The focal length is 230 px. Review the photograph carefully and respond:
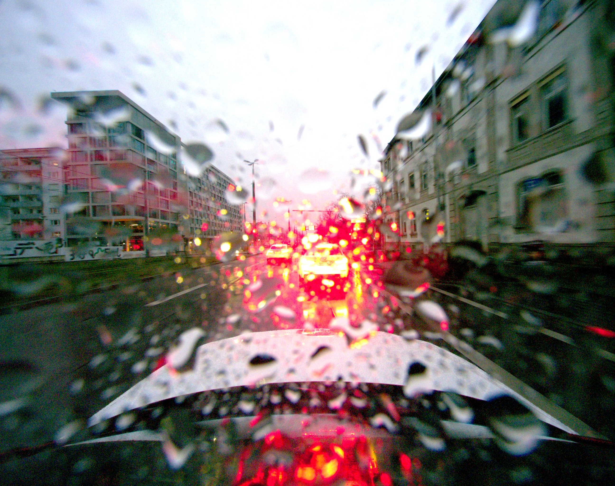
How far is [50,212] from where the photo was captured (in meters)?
57.0

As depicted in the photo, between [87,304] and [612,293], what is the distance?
12771 mm

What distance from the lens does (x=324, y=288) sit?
7.59 metres

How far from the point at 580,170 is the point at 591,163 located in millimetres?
426

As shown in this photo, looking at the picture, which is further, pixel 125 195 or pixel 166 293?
pixel 125 195

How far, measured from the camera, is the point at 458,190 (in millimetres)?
14956

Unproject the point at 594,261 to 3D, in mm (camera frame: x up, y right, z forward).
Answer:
(-657, 9525, 7752)

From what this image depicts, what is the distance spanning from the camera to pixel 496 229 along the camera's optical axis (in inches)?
468

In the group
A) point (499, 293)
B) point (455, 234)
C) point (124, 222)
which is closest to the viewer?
point (499, 293)

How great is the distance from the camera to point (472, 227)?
47.6ft

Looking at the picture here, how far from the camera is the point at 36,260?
29202mm

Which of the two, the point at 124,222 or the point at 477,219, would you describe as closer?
the point at 477,219

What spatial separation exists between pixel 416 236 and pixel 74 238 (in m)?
76.0

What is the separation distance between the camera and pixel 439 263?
9.01 m

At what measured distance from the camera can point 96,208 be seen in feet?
170

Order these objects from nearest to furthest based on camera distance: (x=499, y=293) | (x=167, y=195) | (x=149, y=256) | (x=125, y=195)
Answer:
(x=499, y=293), (x=149, y=256), (x=125, y=195), (x=167, y=195)

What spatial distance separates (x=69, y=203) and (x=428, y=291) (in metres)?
80.4

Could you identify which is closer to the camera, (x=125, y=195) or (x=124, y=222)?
(x=125, y=195)

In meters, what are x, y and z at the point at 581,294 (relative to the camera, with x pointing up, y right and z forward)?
(-1.31, 6.83, 5.82)

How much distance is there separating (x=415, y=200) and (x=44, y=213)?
8361 cm

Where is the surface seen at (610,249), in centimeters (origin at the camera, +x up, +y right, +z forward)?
(-26, 950, 731)

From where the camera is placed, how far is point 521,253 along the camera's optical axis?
7.32 m

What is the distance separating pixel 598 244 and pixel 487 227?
557 cm
